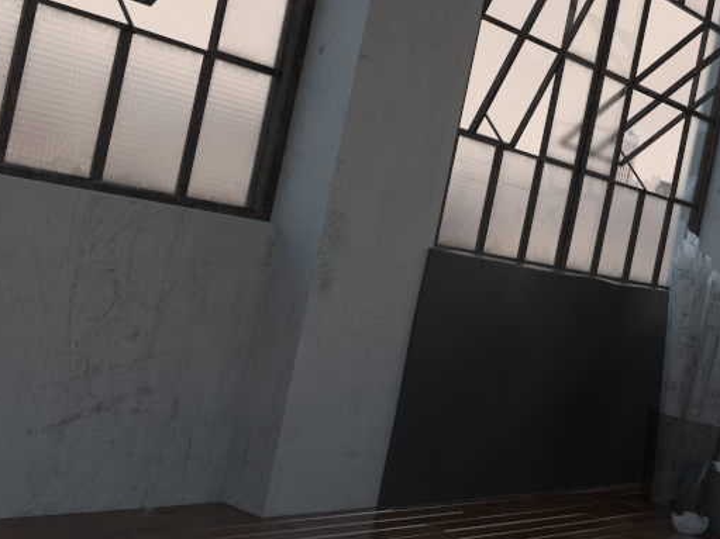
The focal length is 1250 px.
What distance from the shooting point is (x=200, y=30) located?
17948 mm

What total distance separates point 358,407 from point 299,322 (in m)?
0.43

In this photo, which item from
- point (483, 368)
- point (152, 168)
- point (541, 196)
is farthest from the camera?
point (541, 196)

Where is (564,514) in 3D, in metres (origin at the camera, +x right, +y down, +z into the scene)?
(0.78, 0.94, 4.76)

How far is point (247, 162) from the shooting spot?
3.94 m

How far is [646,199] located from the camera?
5888 millimetres

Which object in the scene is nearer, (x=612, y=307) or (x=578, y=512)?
(x=578, y=512)

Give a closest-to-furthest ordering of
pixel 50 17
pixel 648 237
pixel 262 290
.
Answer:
pixel 50 17 → pixel 262 290 → pixel 648 237

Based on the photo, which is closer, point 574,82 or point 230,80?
point 230,80

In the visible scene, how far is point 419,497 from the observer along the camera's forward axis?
14.6 ft

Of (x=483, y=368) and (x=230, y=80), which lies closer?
(x=230, y=80)

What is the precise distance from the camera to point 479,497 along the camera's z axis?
4763 millimetres

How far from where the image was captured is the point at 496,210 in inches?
196

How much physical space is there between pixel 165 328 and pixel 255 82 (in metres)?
0.81

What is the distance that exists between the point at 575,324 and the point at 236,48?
2.00m

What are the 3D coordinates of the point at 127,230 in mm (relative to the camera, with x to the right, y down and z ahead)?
(-639, -111, 3550)

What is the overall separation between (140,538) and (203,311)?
27.6 inches

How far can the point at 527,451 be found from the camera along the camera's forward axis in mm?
4959

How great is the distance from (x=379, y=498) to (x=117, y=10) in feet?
44.8

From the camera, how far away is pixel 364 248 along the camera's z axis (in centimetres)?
403

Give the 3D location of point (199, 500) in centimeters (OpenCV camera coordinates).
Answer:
(-49, 71, 395)

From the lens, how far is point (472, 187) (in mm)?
4833

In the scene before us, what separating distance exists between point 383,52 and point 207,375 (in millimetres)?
1135
